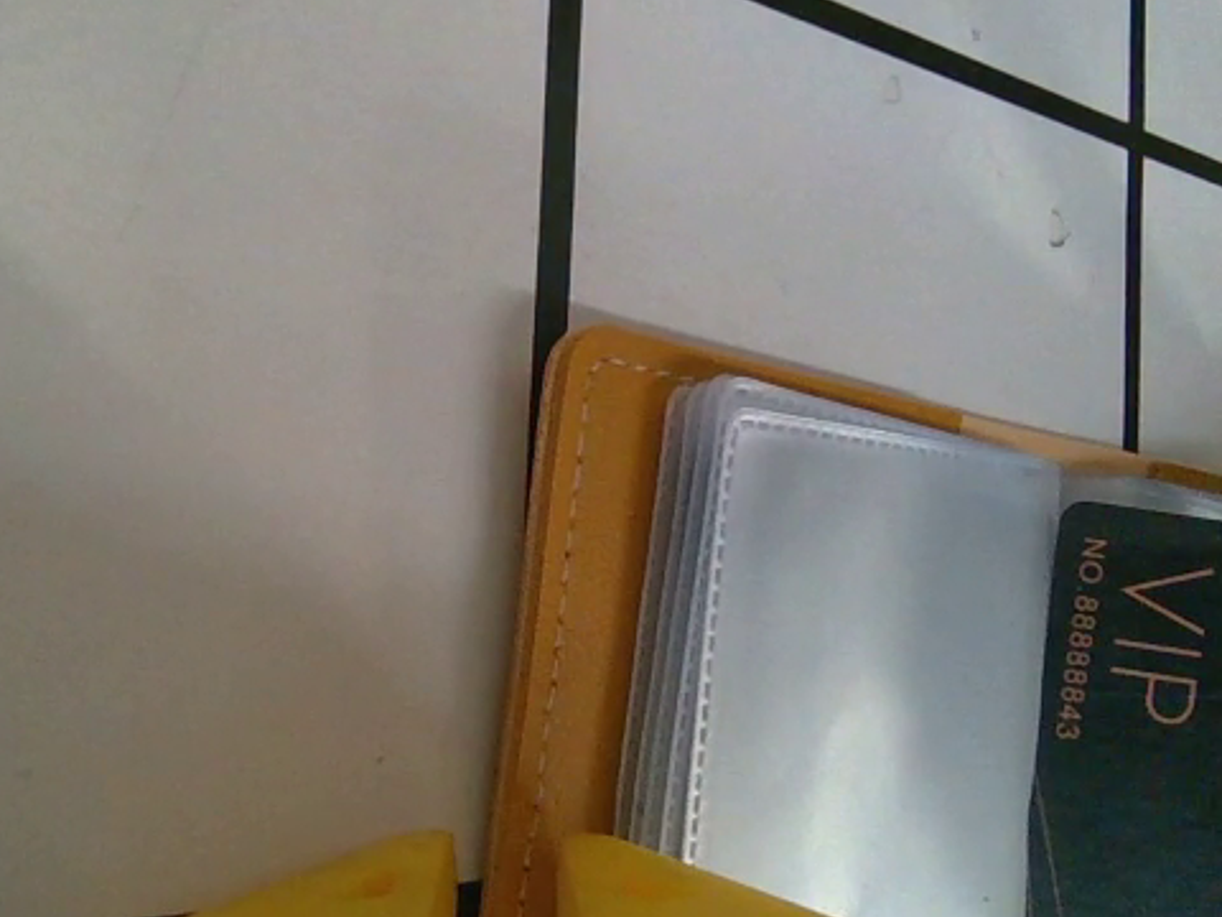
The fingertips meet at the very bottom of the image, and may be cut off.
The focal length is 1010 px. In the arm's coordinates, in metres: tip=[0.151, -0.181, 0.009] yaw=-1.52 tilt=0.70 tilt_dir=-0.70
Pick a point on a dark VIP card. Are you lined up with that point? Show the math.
Dark VIP card: at (1169, 821)
Going straight down, the gripper lands at: (504, 882)
Error right in the image ≈ 0.079 m
Error up in the image ≈ -0.001 m
Image right, in the arm's axes = (cos(yaw), sin(yaw)) = (cos(-1.52), sin(-1.52)) = (0.051, -0.999)
Image up, in the arm's axes = (-sin(yaw), cos(yaw)) = (0.999, 0.051)
Move = error right × image right + error up × image up = 0.079 × (0.051, -0.999) + (-0.001) × (0.999, 0.051) = (0.003, -0.079) m
Goal = tip + move = (0.151, -0.181) + (0.003, -0.079) = (0.154, -0.260) m
Length of the move = √(0.003² + (-0.079)²) = 0.079 m
Lined up (within 0.02 m)? 0.079 ≥ 0.02, so no
